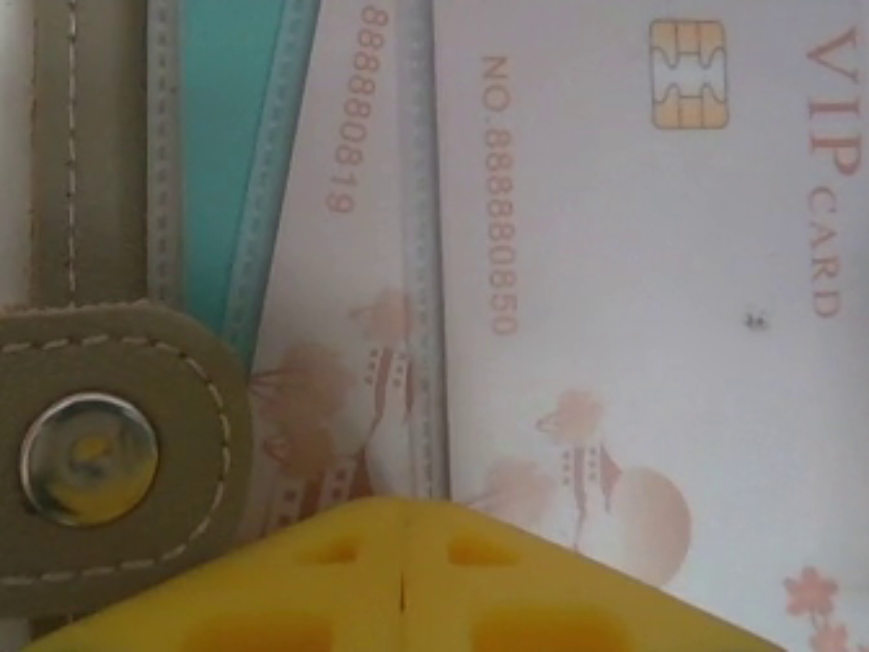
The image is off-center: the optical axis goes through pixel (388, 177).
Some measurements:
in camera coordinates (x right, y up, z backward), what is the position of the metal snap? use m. -0.023, -0.021, -0.080
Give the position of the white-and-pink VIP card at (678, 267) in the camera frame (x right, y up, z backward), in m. 0.029, -0.009, -0.104
